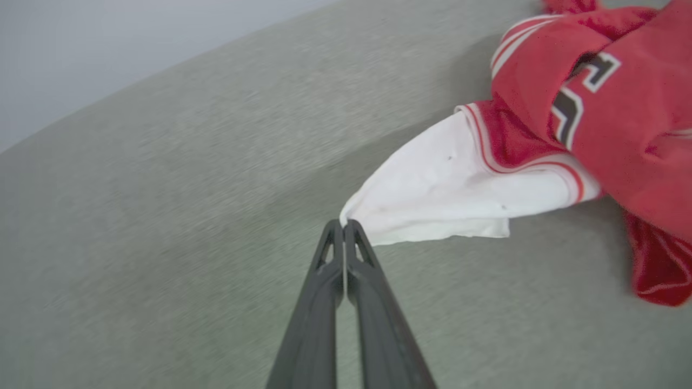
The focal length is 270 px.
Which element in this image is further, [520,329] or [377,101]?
[377,101]

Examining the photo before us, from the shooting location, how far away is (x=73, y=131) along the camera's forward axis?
24.8 cm

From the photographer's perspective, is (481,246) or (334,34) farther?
(334,34)

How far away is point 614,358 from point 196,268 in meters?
0.293

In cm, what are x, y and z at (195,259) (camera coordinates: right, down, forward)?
(-11.0, 5.5, 19.6)

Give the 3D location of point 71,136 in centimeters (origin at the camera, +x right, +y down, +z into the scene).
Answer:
(-26.7, -4.8, 24.7)

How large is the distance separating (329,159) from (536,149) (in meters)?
0.147

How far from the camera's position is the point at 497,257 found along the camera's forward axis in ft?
0.596

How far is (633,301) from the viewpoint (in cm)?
16.9

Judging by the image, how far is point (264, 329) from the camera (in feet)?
0.582

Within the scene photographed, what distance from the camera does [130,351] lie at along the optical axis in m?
0.181

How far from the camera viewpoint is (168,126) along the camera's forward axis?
0.236m

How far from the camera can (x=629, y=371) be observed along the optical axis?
0.520ft

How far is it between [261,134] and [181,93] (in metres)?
0.094

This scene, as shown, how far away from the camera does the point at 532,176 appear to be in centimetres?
16.6

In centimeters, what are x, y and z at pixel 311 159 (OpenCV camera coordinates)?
(-2.6, -2.2, 21.4)

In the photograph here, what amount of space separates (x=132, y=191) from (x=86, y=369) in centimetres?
13.6

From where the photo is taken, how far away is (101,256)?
8.02 inches

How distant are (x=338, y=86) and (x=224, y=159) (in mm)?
116

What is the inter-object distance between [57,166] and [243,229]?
20.9 centimetres

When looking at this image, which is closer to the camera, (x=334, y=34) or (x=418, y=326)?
(x=418, y=326)
